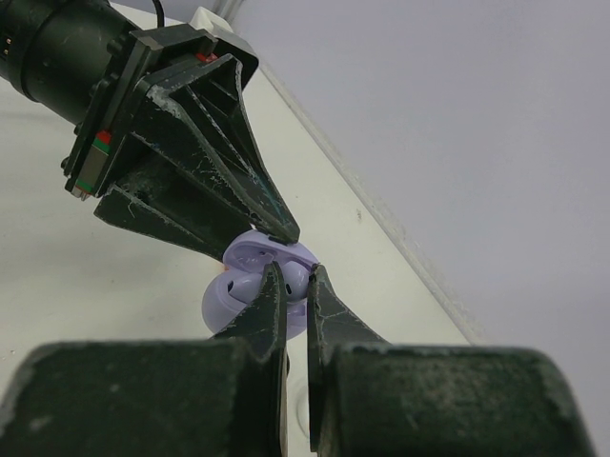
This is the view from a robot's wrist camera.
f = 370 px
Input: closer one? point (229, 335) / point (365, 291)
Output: Point (229, 335).
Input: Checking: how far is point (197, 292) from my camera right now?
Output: Approx. 0.340 m.
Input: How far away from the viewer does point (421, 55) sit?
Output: Approx. 0.529 m.
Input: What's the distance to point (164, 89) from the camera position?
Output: Approx. 0.135 m.
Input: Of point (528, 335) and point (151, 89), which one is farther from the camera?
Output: Point (528, 335).
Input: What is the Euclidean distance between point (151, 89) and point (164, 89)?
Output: Approx. 0.005 m.
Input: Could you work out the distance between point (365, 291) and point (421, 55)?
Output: Approx. 0.345 m.
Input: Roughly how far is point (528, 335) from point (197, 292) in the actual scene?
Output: Approx. 0.461 m.
